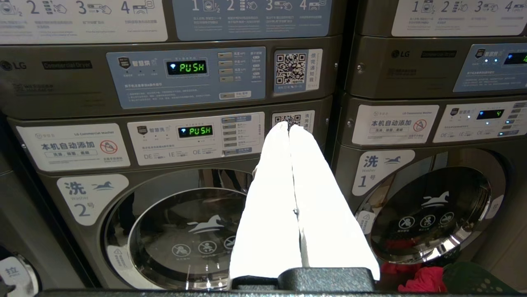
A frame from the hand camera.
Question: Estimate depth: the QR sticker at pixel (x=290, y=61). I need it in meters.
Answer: It's roughly 0.539 m from the lens.

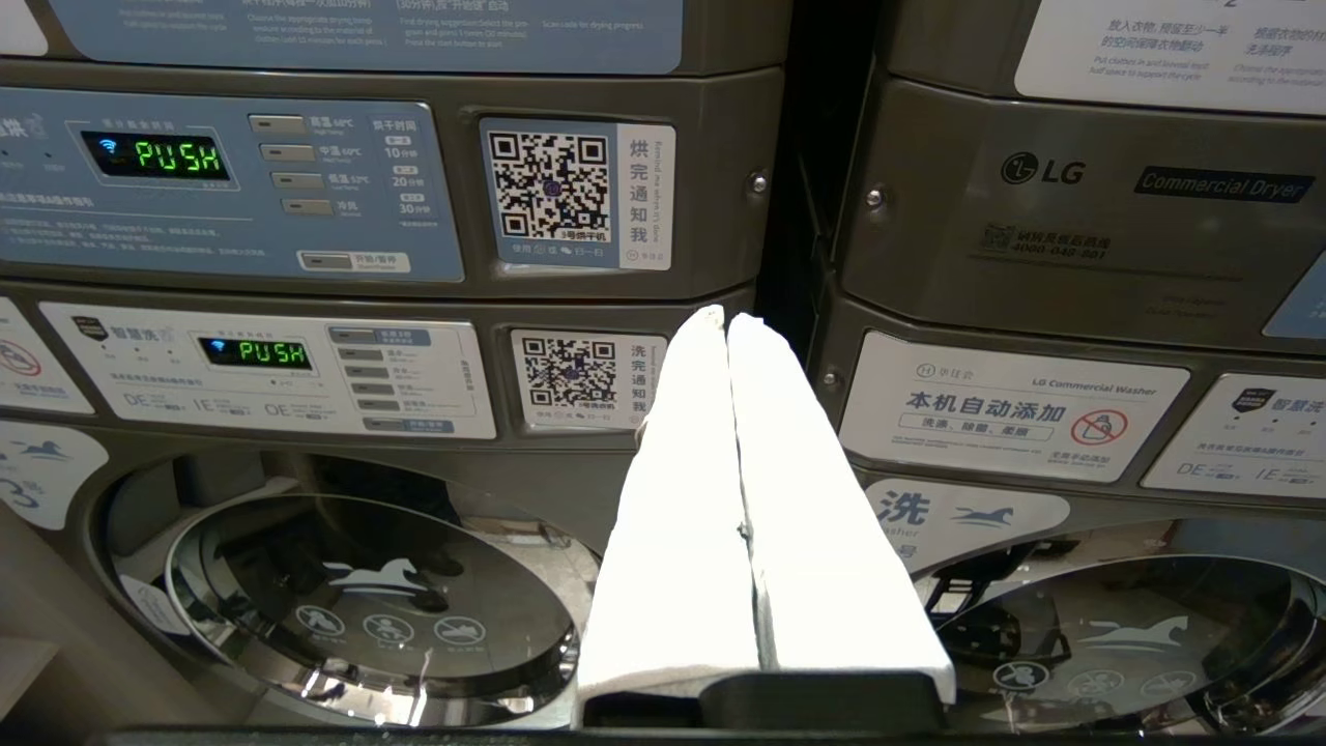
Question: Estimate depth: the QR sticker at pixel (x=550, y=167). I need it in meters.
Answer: It's roughly 0.353 m from the lens.

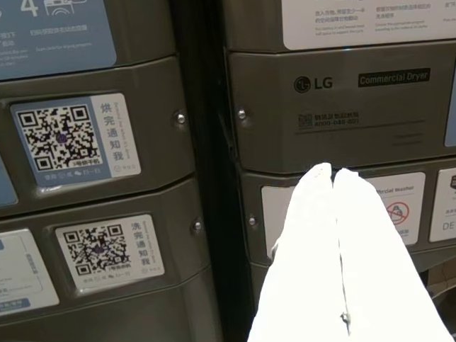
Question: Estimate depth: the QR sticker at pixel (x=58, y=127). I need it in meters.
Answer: It's roughly 0.430 m from the lens.

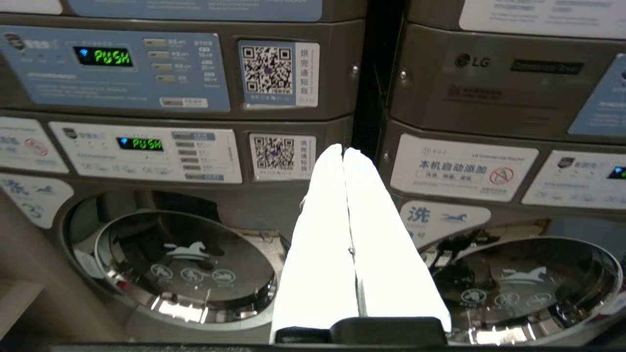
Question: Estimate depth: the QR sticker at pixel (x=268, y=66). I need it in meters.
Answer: It's roughly 0.403 m from the lens.

